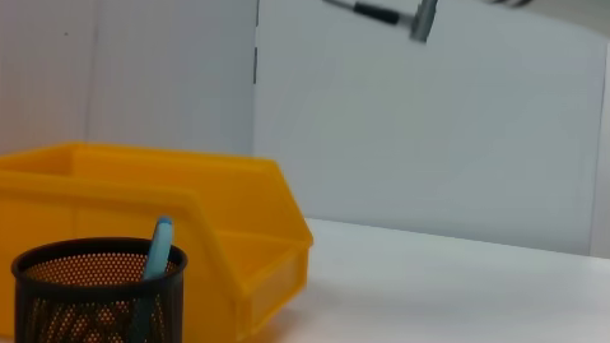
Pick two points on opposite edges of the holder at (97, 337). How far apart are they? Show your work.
Actual size ~ 7.4 cm
Edge pixels: (15, 331), (181, 331)
Size in pixels = 181 - 15 = 166 px
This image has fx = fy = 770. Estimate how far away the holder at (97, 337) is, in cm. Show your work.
Depth = focal length * actual size / size in pixels = 770 * 7.4 / 166 = 34.3 cm
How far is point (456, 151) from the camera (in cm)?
88.0
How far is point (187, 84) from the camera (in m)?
0.81
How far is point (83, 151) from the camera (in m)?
0.64
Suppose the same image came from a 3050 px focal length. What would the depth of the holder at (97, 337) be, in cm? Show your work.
Depth = focal length * actual size / size in pixels = 3050 * 7.4 / 166 = 136.0 cm
